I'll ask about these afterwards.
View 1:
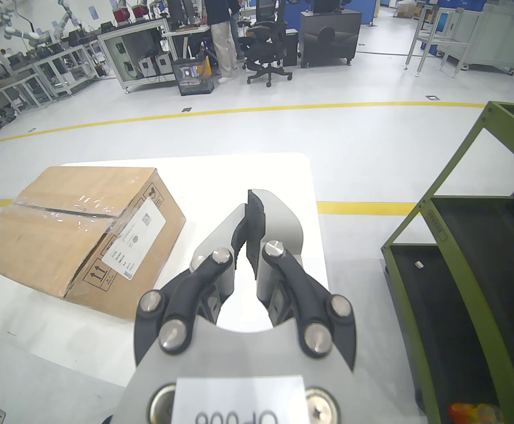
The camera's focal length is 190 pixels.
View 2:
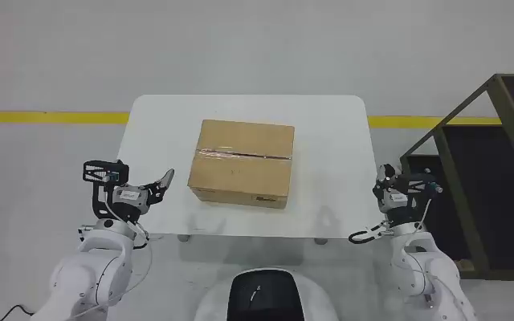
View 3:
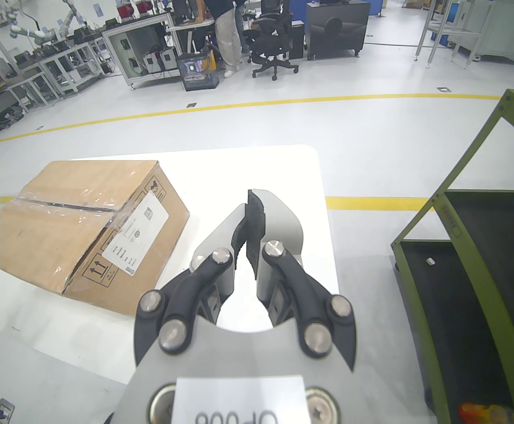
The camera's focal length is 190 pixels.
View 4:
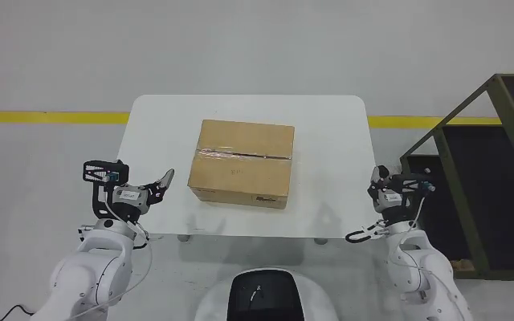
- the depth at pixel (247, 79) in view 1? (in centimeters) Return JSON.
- {"value_cm": 257.6}
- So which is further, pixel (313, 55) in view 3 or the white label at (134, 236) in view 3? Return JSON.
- {"value": "pixel (313, 55) in view 3"}
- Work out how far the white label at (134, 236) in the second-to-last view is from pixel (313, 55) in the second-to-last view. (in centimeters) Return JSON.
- {"value_cm": 344.2}
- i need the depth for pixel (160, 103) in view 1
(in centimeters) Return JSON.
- {"value_cm": 263.5}
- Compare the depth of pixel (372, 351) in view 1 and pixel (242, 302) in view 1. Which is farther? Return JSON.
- {"value": "pixel (372, 351) in view 1"}
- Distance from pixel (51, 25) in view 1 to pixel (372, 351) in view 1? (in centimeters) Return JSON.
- {"value_cm": 706.2}
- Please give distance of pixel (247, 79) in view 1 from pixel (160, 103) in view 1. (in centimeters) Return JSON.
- {"value_cm": 125.2}
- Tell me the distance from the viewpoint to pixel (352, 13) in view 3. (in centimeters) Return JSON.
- {"value_cm": 218.4}
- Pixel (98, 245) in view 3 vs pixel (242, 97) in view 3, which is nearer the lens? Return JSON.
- {"value": "pixel (98, 245) in view 3"}
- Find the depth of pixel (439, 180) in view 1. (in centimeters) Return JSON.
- {"value_cm": 52.7}
